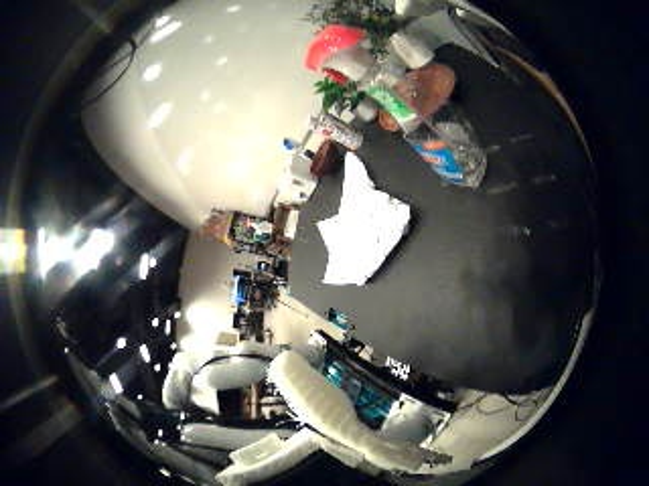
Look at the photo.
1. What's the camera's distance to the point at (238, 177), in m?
1.44 m
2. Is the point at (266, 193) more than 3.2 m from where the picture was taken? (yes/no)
no
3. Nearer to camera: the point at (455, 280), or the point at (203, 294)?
the point at (455, 280)
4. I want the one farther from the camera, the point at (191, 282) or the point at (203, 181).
the point at (191, 282)
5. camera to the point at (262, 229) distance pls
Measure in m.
1.56 m
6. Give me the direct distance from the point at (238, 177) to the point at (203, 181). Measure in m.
0.54 m
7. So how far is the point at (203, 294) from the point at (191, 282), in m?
0.59 m
